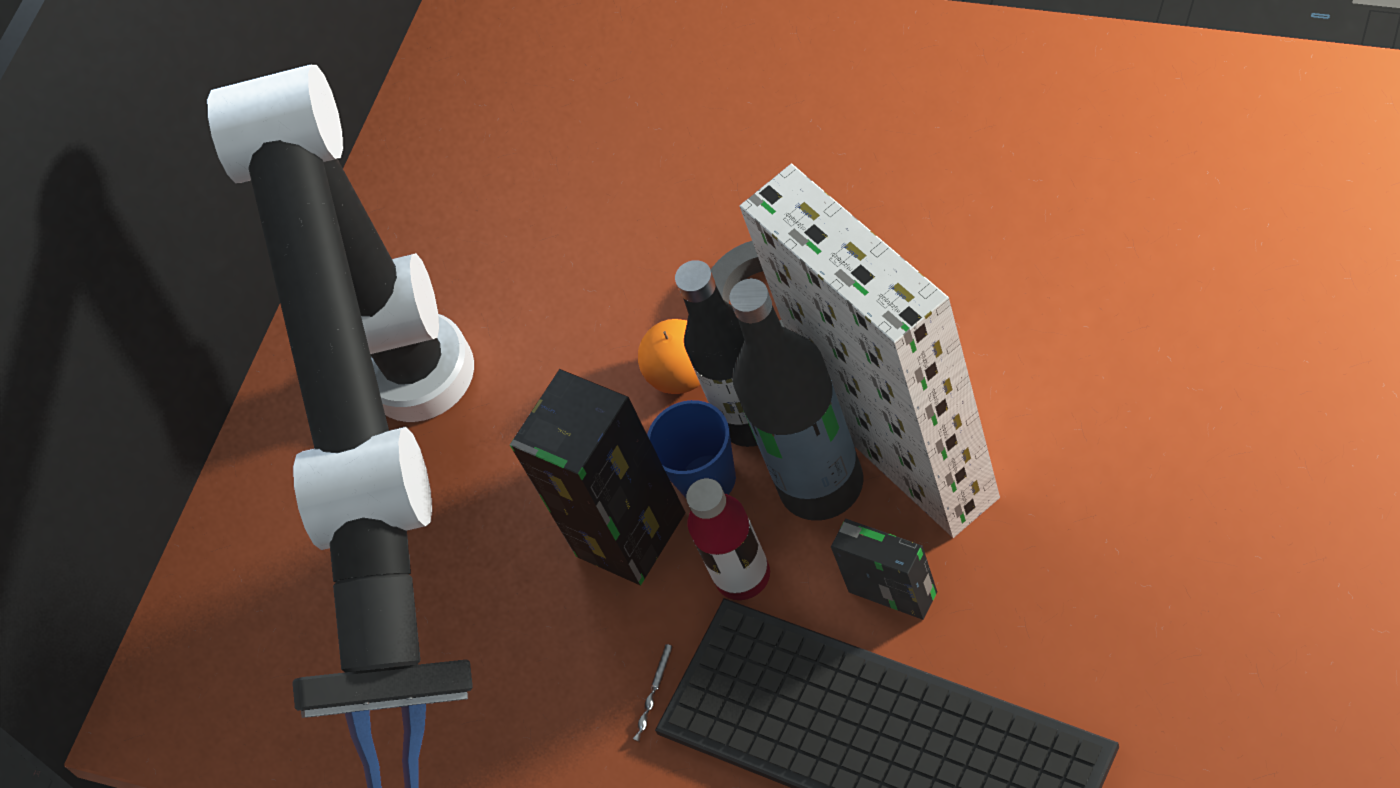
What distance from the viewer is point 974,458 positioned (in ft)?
6.43

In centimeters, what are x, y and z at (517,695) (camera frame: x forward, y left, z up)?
(204.6, 15.6, -25.8)

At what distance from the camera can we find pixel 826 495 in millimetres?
2032

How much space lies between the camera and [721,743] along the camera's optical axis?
6.440 ft

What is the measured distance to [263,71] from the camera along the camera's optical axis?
223.0cm

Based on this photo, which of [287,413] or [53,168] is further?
[287,413]

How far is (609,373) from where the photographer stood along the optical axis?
2.19 meters

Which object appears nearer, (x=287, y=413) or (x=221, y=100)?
(x=221, y=100)

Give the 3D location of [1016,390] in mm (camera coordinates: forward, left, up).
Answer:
(2088, -276, 3)

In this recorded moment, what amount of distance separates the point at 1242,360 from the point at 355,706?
2.651 ft

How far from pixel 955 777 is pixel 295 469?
57.4 cm

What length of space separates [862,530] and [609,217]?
1.604 feet

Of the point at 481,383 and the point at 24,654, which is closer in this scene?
the point at 24,654

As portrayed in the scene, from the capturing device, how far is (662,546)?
2083 millimetres

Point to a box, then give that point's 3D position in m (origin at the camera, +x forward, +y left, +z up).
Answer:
[884, 568], at (1.936, -0.149, -0.141)

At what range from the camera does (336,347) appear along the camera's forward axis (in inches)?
73.63

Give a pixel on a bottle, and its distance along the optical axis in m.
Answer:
[793, 411], 1.913 m

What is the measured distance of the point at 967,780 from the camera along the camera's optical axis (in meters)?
1.90

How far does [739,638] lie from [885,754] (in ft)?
0.55
